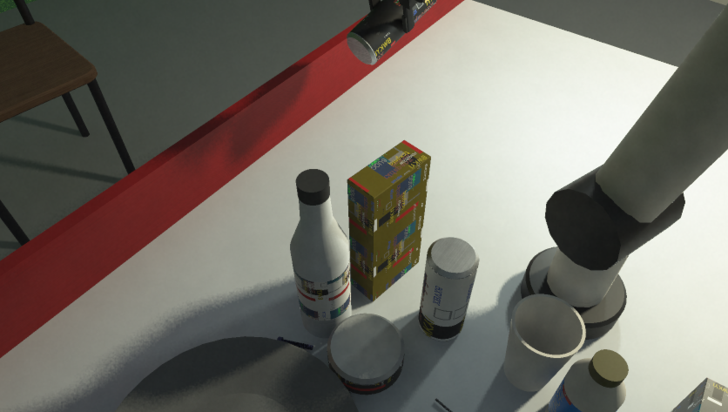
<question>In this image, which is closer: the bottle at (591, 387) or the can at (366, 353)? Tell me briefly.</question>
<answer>The bottle is closer to the camera.</answer>
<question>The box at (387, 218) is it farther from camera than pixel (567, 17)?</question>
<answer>Nope</answer>
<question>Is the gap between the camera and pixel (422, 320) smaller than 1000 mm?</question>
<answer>Yep</answer>
